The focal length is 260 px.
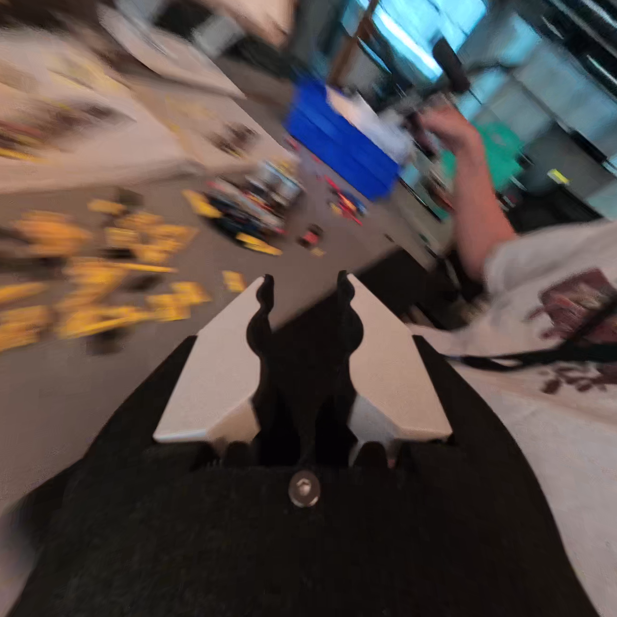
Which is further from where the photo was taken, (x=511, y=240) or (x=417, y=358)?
(x=511, y=240)

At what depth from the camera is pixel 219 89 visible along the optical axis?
0.546m

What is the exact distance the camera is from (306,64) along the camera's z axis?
16.322 ft

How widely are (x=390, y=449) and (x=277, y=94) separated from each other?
0.940 meters

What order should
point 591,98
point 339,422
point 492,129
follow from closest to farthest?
point 339,422, point 492,129, point 591,98

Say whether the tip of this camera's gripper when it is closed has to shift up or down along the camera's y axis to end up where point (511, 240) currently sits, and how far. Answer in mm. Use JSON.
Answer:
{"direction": "up", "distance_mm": 101}

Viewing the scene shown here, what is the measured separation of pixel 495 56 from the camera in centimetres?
485.4

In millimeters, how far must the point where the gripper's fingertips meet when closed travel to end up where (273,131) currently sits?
576

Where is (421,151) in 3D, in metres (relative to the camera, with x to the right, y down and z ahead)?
(0.736, -1.020, 1.683)

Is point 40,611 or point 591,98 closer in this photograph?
point 40,611

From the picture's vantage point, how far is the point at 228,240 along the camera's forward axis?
31.7 cm

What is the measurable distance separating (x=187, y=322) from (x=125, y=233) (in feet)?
0.328

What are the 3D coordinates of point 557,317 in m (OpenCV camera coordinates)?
(0.240, 0.009, 0.250)

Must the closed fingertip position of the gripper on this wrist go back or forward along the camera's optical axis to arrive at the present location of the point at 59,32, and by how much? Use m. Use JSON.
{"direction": "forward", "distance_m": 0.169}

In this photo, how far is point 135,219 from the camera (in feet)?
0.854

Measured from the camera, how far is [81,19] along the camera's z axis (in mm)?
327

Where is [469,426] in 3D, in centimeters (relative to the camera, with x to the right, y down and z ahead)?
(4.0, 3.0, 6.5)

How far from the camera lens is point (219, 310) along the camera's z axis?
0.257 meters

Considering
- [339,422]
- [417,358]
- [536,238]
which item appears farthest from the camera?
[536,238]

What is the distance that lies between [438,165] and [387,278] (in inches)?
44.65

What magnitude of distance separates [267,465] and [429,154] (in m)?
2.105

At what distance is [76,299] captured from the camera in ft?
0.634

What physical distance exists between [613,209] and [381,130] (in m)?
6.868

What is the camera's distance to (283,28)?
1.754 ft

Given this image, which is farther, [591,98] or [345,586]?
[591,98]

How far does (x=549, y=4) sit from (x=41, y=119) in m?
7.510

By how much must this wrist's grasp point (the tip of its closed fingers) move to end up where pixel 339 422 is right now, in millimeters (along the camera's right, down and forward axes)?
(28, 119, 85)
